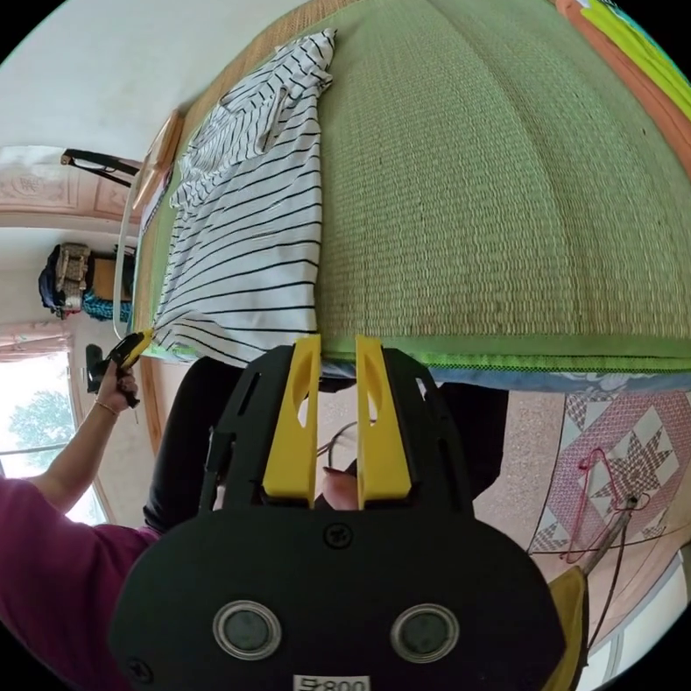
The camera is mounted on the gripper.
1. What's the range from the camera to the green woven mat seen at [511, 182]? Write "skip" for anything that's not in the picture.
Approx. 0.135 meters.
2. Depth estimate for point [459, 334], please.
Approx. 0.165 meters.
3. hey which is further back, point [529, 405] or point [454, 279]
Point [529, 405].
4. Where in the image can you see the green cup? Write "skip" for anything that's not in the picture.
skip
